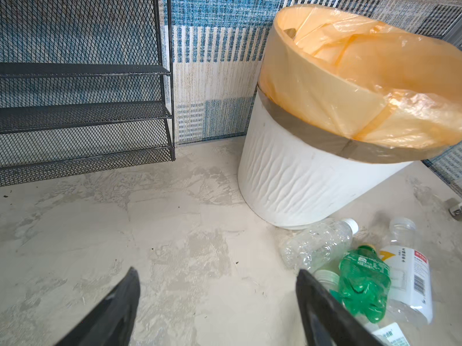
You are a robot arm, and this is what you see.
(1) If horizontal pixel positions are counted from the image's right edge, is the green bottle at <364, 285>'s value smaller or larger than the gripper's?
Solution: Smaller
(2) Could the gripper sweep through the whole left half of the photo and hit the white cap at <350, 221>?
Solution: No
